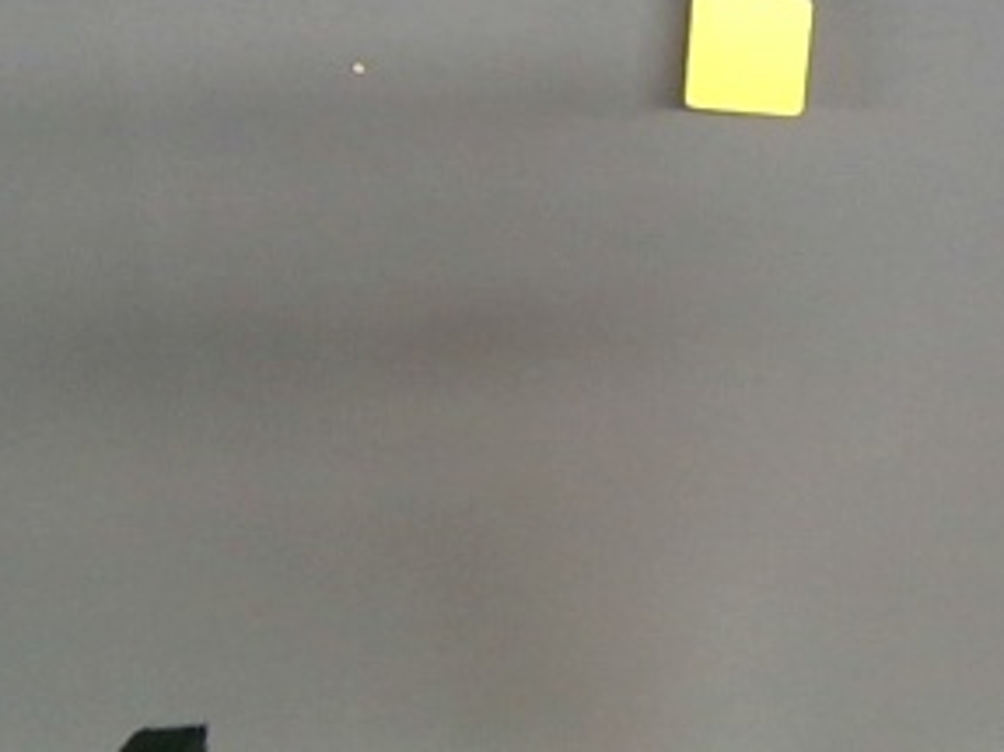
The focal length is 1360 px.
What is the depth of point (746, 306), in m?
0.647
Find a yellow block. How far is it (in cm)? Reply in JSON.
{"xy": [750, 29], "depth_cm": 56.6}
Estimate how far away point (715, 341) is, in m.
0.652
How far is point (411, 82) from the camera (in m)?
0.618
